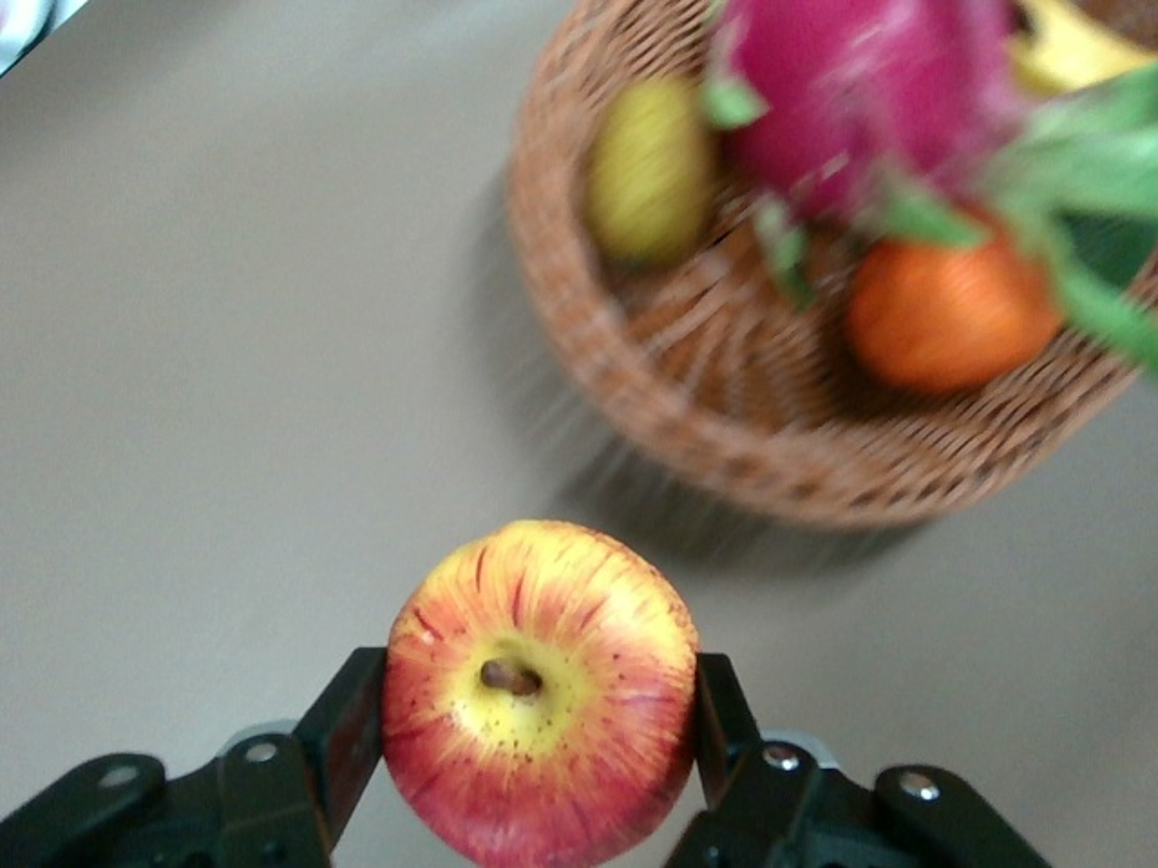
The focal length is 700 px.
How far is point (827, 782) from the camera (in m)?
0.110
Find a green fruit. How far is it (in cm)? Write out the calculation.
Position in the image: (654, 149)
Endpoints: (651, 80), (651, 264)
Size in pixels = 264 - 80 = 184 px
Actual size ≈ 6.6 cm
Distance = focal length × actual size / size in pixels = 700 × 6.6 / 184 = 25.1 cm
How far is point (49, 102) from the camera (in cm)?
29.7
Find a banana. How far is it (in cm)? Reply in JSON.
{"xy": [1068, 53], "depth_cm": 29.2}
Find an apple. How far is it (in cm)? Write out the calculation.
Position in the image: (540, 688)
Endpoints: (384, 694), (693, 694)
Size in pixels = 693 - 384 = 309 px
Actual size ≈ 6.2 cm
Distance = focal length × actual size / size in pixels = 700 × 6.2 / 309 = 14.0 cm
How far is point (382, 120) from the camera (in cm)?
31.0
